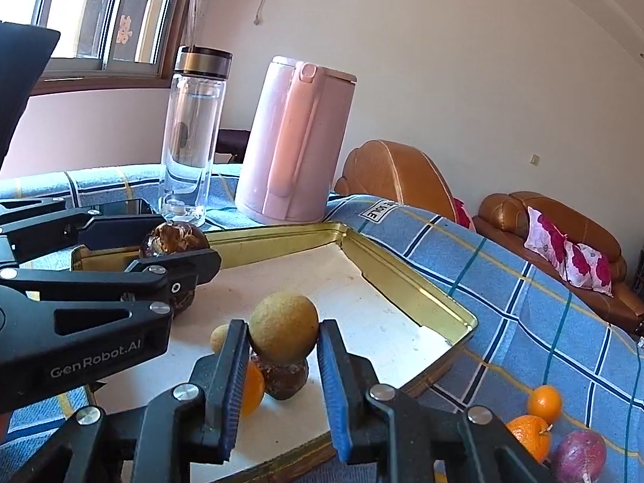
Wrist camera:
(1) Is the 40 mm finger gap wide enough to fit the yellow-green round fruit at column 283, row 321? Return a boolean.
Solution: true
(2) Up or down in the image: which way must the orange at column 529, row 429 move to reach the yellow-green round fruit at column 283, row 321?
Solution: up
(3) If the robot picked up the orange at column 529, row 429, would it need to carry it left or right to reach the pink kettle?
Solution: left
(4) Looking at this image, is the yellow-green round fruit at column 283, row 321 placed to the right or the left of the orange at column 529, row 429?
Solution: left
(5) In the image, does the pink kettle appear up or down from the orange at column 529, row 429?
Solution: up
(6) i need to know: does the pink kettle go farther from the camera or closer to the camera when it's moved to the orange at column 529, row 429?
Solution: closer
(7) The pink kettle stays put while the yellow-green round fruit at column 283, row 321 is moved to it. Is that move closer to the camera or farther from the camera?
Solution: farther
